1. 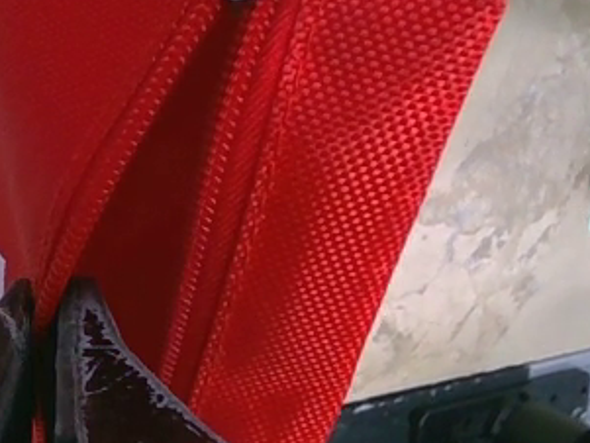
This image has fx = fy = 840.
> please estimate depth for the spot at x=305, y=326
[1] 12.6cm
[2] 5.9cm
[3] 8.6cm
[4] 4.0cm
[1]
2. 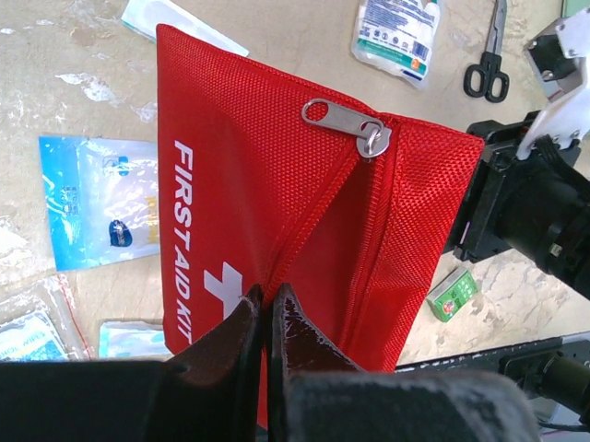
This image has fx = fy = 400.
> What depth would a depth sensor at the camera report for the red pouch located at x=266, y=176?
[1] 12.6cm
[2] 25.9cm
[1]
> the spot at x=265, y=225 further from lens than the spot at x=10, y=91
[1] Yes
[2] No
[2]
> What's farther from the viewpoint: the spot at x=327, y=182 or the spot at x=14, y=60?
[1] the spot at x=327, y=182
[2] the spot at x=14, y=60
[2]
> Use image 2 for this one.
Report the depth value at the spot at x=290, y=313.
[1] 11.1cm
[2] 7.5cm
[1]
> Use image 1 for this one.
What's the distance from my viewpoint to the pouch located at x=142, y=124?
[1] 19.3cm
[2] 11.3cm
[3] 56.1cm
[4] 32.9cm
[2]
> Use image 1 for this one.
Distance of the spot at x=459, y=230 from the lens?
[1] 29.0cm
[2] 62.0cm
[2]
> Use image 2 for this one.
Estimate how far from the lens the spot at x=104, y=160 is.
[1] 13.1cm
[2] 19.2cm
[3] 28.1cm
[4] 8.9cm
[3]
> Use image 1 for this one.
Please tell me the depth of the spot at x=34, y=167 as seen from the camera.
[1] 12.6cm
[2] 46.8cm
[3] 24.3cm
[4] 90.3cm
[1]
